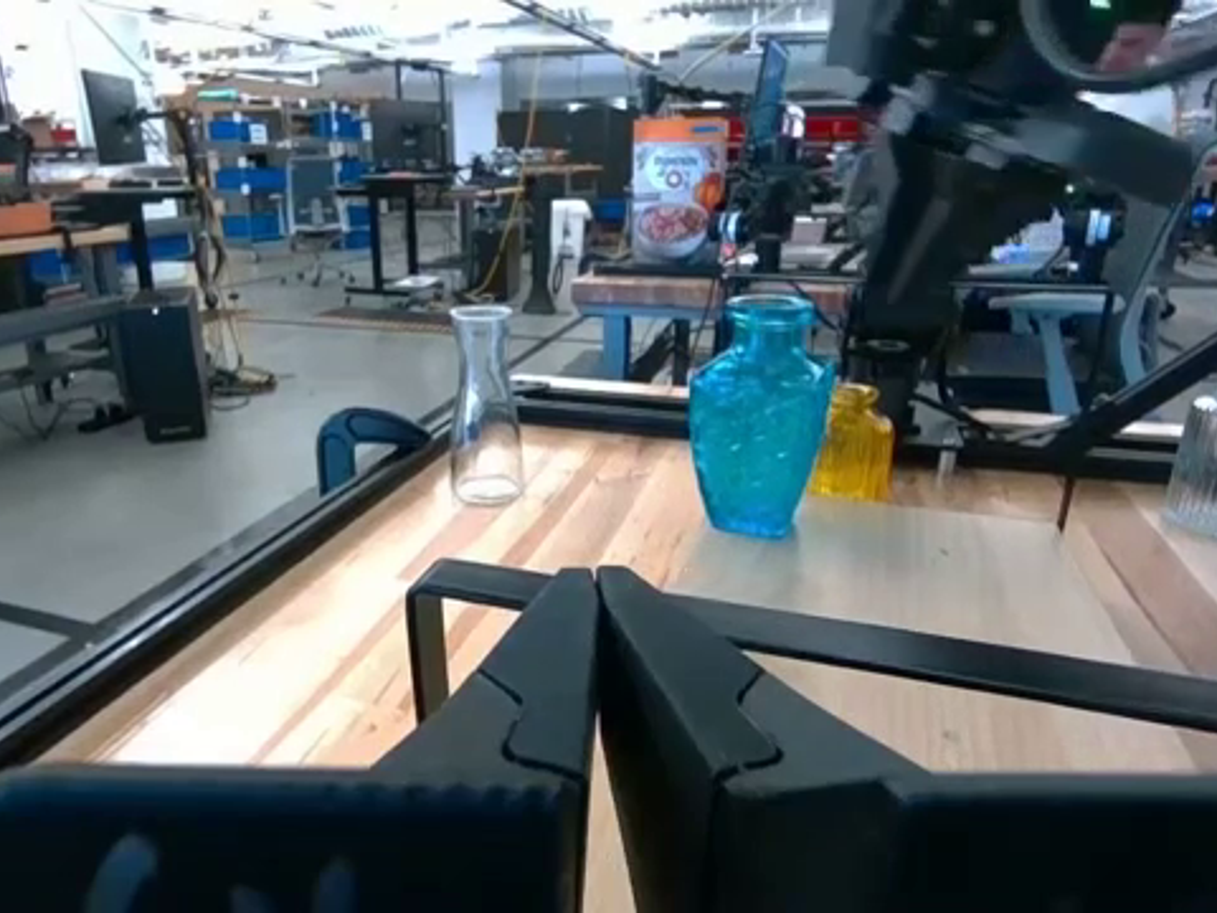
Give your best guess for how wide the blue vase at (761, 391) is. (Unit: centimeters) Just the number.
7.3
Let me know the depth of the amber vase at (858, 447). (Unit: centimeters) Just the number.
55.6
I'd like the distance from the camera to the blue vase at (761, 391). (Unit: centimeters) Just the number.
43.1
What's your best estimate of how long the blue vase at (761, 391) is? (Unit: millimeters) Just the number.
132
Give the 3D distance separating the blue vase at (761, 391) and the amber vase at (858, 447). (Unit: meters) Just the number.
0.162
